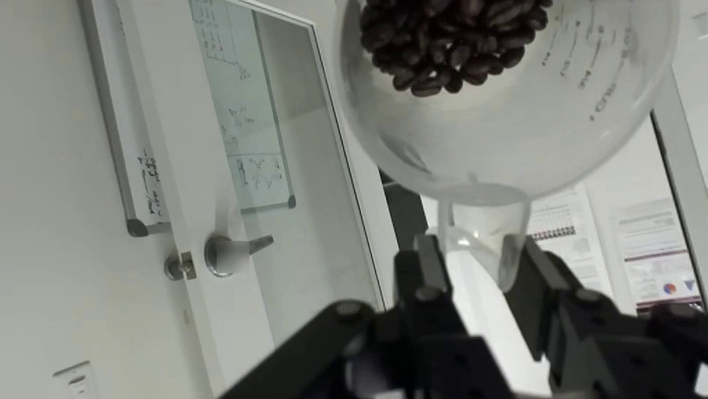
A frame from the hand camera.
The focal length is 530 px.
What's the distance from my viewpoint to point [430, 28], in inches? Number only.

7.1

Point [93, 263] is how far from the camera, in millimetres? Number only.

1416

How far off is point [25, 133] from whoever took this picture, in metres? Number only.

1.254

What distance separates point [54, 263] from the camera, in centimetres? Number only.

132.1

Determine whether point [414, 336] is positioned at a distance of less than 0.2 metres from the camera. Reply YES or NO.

YES.

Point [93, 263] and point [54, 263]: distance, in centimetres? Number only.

10.6

